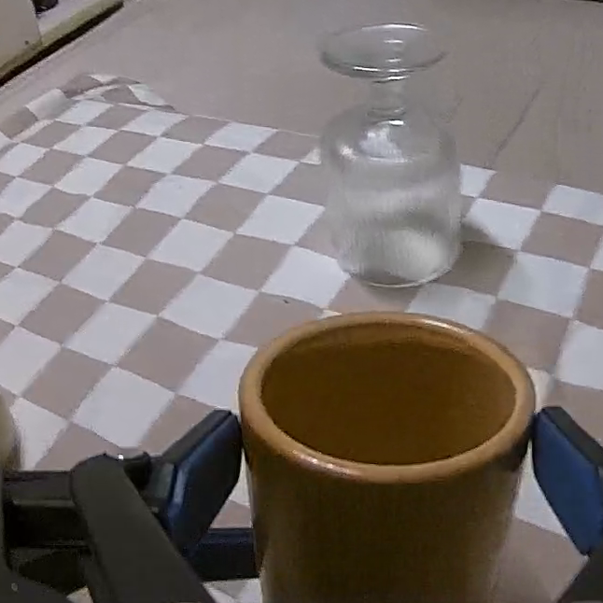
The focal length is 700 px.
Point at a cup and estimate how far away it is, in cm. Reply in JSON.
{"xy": [385, 429], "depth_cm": 15.6}
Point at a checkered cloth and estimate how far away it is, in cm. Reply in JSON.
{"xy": [131, 245], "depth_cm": 40.1}
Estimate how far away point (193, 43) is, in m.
0.757
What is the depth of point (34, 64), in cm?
75.0
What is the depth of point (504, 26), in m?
0.796
